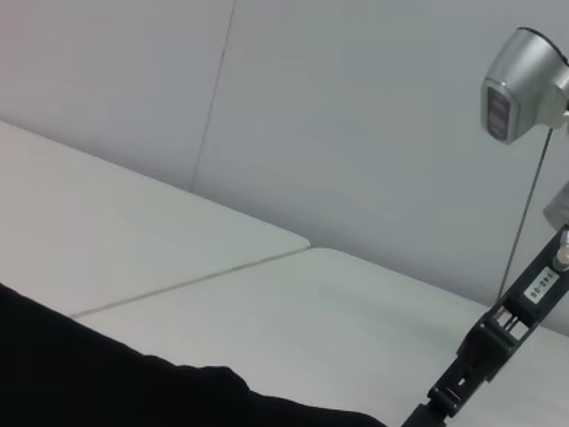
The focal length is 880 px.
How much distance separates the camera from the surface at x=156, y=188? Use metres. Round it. 0.97 m
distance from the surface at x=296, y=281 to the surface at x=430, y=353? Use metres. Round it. 0.15 m
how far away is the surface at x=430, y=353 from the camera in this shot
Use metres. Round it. 0.69 m
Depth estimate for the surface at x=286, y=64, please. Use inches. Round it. 36 in
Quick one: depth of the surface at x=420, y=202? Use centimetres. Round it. 89 cm
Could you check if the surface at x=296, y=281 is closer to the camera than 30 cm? No
